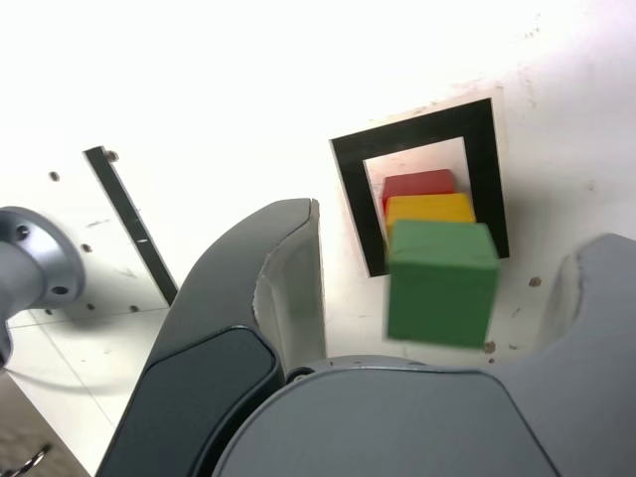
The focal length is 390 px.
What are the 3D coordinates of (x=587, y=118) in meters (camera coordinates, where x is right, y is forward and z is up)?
(0.152, 0.213, 0.067)

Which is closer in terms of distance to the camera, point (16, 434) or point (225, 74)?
point (225, 74)

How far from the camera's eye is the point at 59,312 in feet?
1.296

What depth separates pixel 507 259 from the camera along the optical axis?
0.858 feet

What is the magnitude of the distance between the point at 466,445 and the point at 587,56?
0.756 ft

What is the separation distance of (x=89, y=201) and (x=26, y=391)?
322 mm

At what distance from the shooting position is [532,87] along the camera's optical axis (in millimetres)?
213

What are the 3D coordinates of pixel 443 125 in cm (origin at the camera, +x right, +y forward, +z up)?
(7.7, 23.2, 6.8)

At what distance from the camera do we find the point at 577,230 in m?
0.242

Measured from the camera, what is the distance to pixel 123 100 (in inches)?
10.67

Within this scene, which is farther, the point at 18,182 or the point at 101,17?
the point at 18,182

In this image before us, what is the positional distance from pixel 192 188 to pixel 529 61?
23.2 cm

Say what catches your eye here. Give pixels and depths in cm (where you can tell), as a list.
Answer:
- yellow cube (427, 208): 18.9 cm
- green cube (439, 280)
- red cube (419, 183): 23.1 cm

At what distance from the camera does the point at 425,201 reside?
198 mm

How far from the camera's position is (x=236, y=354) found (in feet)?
0.226

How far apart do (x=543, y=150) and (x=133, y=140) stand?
0.900 feet

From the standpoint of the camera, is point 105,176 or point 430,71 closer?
point 430,71

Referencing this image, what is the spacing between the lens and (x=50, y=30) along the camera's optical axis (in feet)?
0.851
